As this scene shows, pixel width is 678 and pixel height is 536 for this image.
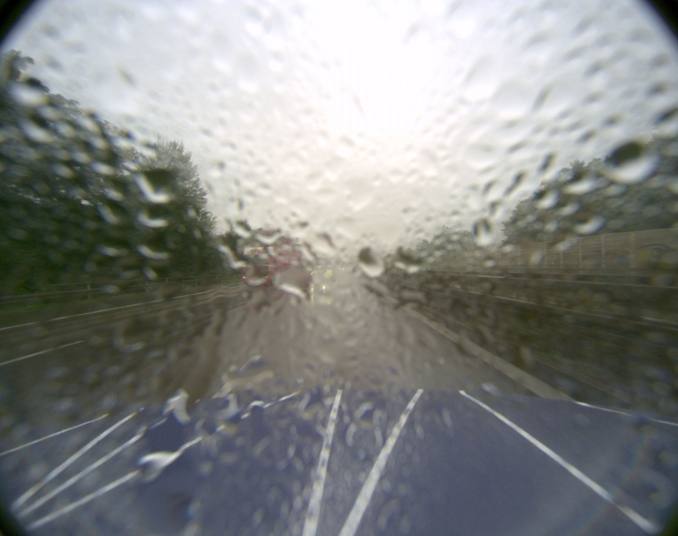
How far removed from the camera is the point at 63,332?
23.1 feet

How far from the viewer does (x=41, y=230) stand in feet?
53.1

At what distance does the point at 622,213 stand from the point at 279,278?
1332 inches

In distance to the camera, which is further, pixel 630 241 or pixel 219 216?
pixel 219 216

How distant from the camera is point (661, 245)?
60.5ft

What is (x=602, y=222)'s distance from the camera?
76.3 feet

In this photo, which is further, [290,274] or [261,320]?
[290,274]

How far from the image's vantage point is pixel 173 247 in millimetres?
27931

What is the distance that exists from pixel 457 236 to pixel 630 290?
7224 cm

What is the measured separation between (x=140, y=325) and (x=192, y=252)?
24.6 metres

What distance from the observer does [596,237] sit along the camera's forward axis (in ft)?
79.0

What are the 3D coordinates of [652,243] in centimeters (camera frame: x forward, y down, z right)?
(1874, -213, 2458)

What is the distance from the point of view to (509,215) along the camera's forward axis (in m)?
48.0

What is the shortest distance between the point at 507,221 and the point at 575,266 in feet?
104

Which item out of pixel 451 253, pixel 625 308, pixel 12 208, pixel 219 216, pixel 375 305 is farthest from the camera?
pixel 451 253

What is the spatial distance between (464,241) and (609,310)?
73.0m

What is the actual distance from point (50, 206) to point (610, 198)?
4738 centimetres

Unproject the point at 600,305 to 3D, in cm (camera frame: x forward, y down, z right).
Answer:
(315, 46, 344)

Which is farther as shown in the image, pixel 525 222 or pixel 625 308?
pixel 525 222

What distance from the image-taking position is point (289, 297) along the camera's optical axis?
1357 centimetres

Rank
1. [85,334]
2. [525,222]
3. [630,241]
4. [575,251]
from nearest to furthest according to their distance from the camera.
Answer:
[85,334]
[630,241]
[575,251]
[525,222]

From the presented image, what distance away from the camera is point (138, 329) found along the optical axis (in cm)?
696

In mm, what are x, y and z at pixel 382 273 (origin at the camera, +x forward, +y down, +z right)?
(19006, 219, 3335)
